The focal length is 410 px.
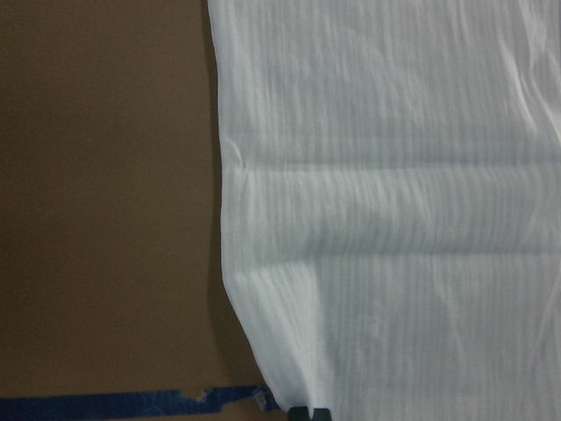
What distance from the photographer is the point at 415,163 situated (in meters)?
0.19

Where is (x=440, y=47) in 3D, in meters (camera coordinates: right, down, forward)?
(0.077, -0.080, 0.197)

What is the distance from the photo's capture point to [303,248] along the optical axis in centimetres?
17.8

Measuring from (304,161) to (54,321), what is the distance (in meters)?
0.12

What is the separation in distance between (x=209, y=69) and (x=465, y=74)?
12.2 cm

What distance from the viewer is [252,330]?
0.534ft

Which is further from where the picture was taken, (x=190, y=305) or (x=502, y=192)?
(x=502, y=192)

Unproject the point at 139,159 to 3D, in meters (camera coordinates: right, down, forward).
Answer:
(-0.061, -0.023, 0.176)

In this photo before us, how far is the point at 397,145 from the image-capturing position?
0.620 feet

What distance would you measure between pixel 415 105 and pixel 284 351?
0.413ft

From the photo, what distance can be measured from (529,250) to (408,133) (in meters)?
0.08

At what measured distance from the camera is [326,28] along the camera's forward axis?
191 mm

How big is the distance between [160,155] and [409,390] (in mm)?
149

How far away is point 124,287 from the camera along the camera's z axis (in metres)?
0.17

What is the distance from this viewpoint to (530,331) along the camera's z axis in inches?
7.36

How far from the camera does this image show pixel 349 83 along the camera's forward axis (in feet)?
0.62

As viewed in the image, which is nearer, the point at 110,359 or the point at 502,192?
the point at 110,359

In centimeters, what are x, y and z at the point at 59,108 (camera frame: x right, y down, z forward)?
(-9.5, -4.5, 17.5)

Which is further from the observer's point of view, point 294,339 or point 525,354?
point 525,354

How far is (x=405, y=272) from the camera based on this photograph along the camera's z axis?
0.599 feet

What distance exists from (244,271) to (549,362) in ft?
0.48
